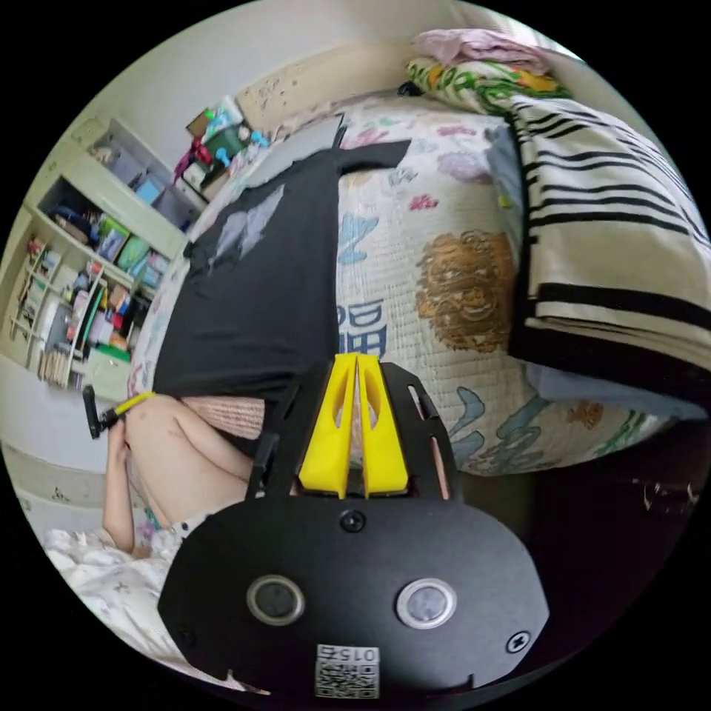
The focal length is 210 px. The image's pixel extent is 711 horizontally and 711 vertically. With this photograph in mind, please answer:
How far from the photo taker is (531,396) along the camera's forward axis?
17.6 centimetres

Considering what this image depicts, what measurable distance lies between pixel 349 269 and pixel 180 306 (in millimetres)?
522

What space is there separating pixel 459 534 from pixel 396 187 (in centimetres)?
47.2

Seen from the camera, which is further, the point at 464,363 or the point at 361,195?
the point at 361,195

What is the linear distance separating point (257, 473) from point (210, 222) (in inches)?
43.87

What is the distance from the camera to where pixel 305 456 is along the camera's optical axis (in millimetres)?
67

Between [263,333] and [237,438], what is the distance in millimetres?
196

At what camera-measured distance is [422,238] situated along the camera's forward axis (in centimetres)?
26.3

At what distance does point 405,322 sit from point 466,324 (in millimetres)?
71

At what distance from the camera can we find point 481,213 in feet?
0.80

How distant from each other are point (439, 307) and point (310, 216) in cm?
31.1

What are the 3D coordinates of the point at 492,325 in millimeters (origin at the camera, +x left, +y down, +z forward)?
(-153, -41, 206)

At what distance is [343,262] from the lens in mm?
299

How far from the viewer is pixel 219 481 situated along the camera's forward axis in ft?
1.00

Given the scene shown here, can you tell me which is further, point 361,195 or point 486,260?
point 361,195

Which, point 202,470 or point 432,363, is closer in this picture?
point 432,363

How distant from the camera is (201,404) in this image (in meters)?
0.34

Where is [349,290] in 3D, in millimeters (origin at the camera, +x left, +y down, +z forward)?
(10, -100, 284)

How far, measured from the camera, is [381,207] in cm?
31.5

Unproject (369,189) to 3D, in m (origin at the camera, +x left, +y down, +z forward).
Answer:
(-0.027, -0.348, 0.339)

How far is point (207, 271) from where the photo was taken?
44.9cm
